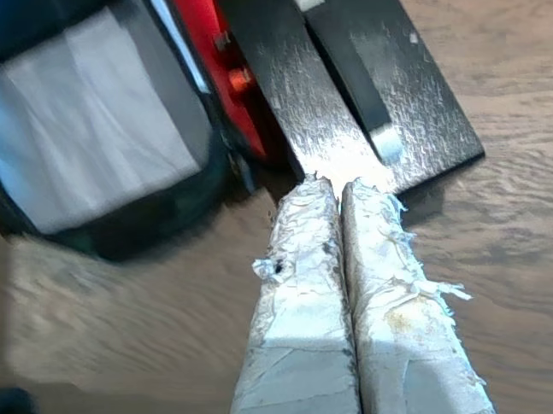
<question>Estimate depth: the spot at <20, 43>. Use centimeters. No need to be exact.</question>
<answer>Roughly 69 centimetres from the viewpoint.</answer>
<question>what is distance of the spot at <259, 39> to the camera
Use centimeters. No need to be exact.</question>
<answer>Somewhere near 55 centimetres.</answer>
<question>Using depth, how far is the spot at <259, 39> from the spot at <131, 92>, in centimeters? No need to be exact.</question>
<answer>Just about 22 centimetres.</answer>
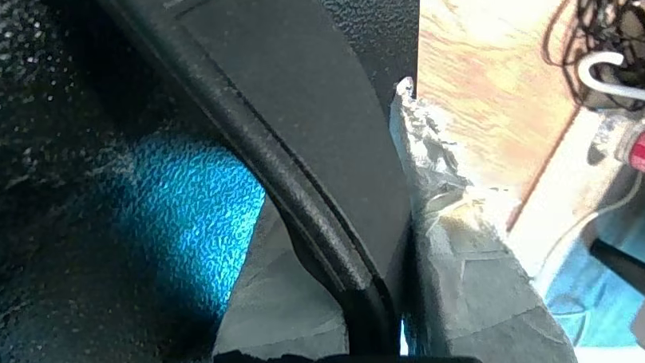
<question>Estimate depth: the spot at <500, 108>. Use centimeters. No need to be exact.</question>
<answer>Roughly 69 centimetres from the viewpoint.</answer>
<question>what is distance of the spot at <436, 49> to the camera
Use centimeters. No need to be exact.</question>
<answer>Somewhere near 59 centimetres.</answer>
<question>Using depth, how far is the spot at <436, 49> from the spot at <552, 186>, in centimeters? No need to be exact.</question>
<answer>Just about 37 centimetres.</answer>
